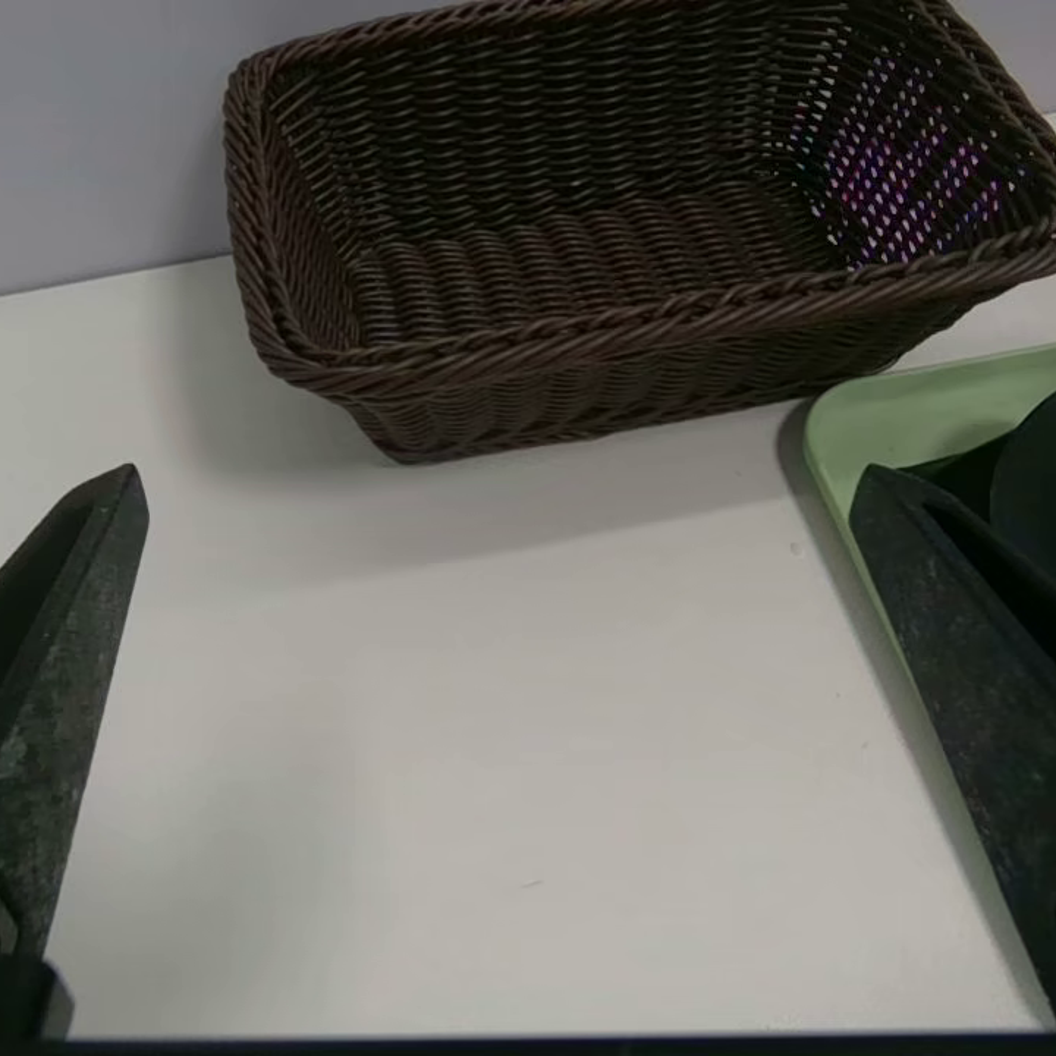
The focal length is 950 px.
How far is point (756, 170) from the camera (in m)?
0.47
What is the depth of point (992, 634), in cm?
9.0
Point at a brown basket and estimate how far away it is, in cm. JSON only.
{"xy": [619, 214], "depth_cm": 46.6}
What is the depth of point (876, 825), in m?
0.31
